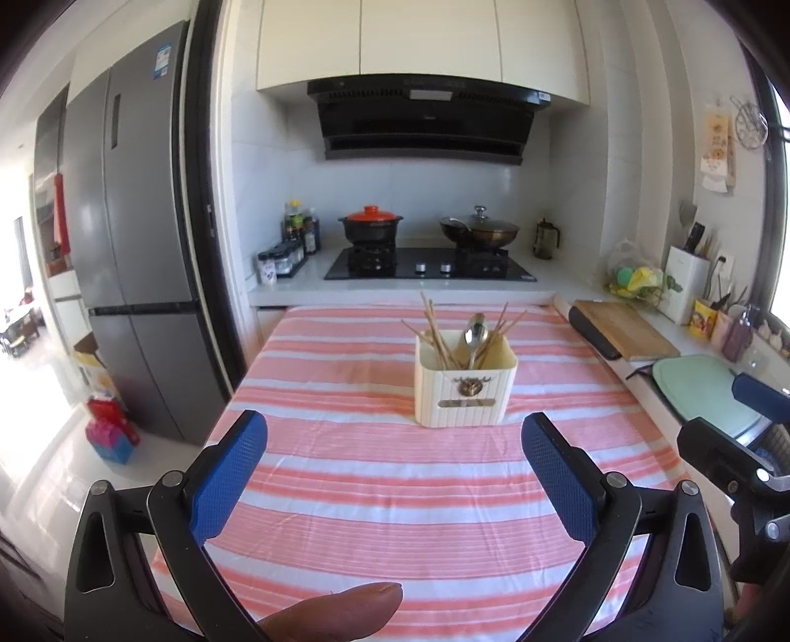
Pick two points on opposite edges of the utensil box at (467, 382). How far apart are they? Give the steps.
Real size ~ 15.8 cm
Edge pixels: (414, 382), (513, 382)
Size in the image = 513 - 414 = 99 px
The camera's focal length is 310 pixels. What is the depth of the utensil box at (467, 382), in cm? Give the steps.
Distance = focal length * real size / size in the image = 310 * 15.8 / 99 = 49.5 cm
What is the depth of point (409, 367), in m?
0.659
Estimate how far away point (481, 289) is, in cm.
92.2
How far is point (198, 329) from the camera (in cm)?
91.9
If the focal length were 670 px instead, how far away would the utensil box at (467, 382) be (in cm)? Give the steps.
Distance = focal length * real size / size in the image = 670 * 15.8 / 99 = 106.9 cm
